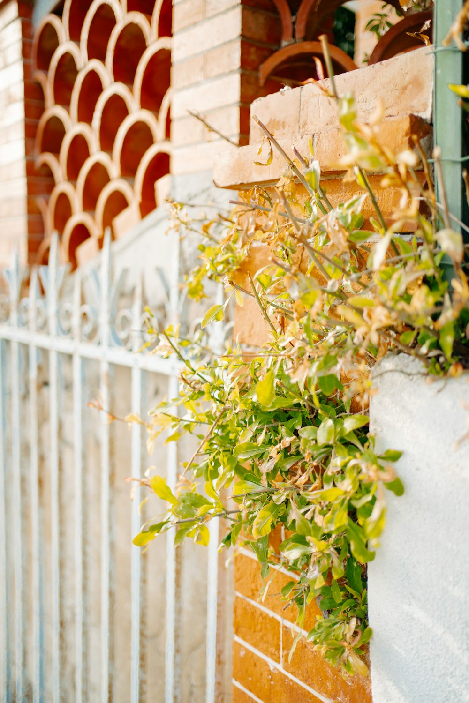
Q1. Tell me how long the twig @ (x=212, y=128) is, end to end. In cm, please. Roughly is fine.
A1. 9 cm

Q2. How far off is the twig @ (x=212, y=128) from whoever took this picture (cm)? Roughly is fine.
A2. 131 cm

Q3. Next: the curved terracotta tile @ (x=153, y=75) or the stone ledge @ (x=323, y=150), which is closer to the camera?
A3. the stone ledge

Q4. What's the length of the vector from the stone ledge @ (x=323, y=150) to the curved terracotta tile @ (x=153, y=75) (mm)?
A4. 956 mm

